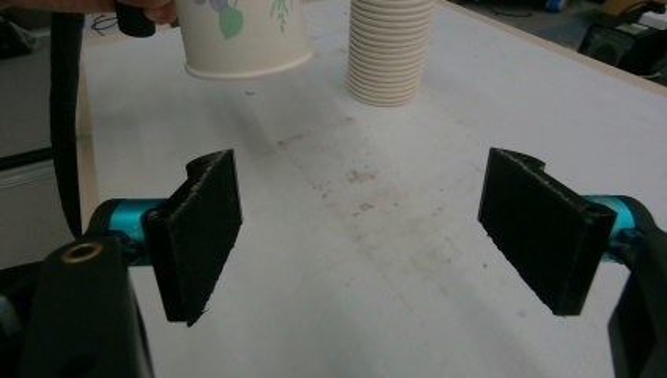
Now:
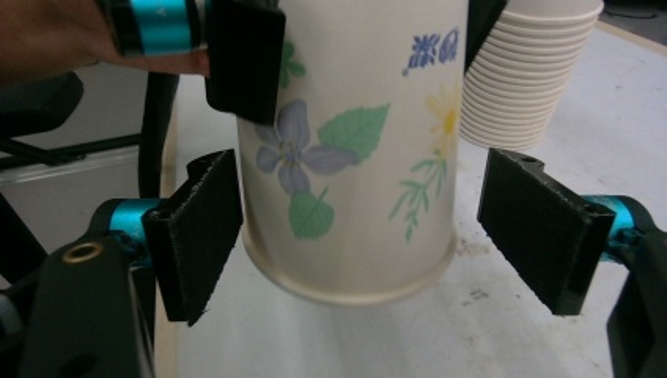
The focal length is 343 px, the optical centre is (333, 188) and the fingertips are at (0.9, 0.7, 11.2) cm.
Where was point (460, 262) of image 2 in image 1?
[352, 187]
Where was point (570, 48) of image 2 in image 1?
[425, 13]
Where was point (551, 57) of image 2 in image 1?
[411, 22]
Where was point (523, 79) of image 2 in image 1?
[391, 42]
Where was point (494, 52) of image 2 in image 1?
[366, 9]
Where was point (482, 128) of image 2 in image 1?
[365, 87]
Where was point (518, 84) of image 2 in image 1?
[388, 46]
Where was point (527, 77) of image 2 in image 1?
[394, 40]
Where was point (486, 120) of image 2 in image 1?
[367, 79]
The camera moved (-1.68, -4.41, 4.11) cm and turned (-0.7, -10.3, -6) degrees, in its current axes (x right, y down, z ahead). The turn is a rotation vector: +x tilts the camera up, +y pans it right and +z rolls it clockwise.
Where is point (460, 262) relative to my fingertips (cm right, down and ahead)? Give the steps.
Same point in image 1: (352, 187)
Lens distortion: small
Without the rotation = (352, 187) rotated by (0.7, 10.3, 6) degrees = (415, 188)
Parallax in y = 188 - 262 = -74 px
Pixels from centre = 188 - 188 = 0 px
Depth = (focal length * move down - pixels from centre * move ahead) / parallax = (343 * (-4.41) - 0 * 4.11) / (-74) = (-1512.63 - 0) / (-74) = -1512.63 / (-74) = 20.4 cm
Right of the camera = (x - centre x) * depth / focal length = (460 - 333) * 20.4 / 343 = 7.6 cm
Down from the camera = (y - centre y) * depth / focal length = (262 - 188) * 20.4 / 343 = 4.4 cm
From the fingertips = (right, down, depth) - fingertips = (7.6, 4.4, 20.4) - (0.9, 0.7, 11.2) = (6.7, 3.7, 9.2) cm
If I closed now, would that point be between the fingertips? no
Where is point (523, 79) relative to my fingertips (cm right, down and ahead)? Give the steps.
Same point in image 1: (391, 42)
Lens distortion: small
Without the rotation = (391, 42) rotated by (0.7, 10.3, 6) degrees = (474, 40)
Parallax in x = 474 - 523 = -49 px
Pixels from centre = 474 - 333 = 141 px
Depth = (focal length * move right - pixels from centre * move ahead) / parallax = (343 * (-1.68) - 141 * 4.11) / (-49) = (-576.24 - 579.51) / (-49) = -1155.75 / (-49) = 23.6 cm
Right of the camera = (x - centre x) * depth / focal length = (523 - 333) * 23.6 / 343 = 13.1 cm
Down from the camera = (y - centre y) * depth / focal length = (79 - 188) * 23.6 / 343 = -7.5 cm
From the fingertips = (right, down, depth) - fingertips = (13.1, -7.5, 23.6) - (0.9, 0.7, 11.2) = (12.2, -8.2, 12.4) cm
If I closed now, would that point be between the fingertips? no
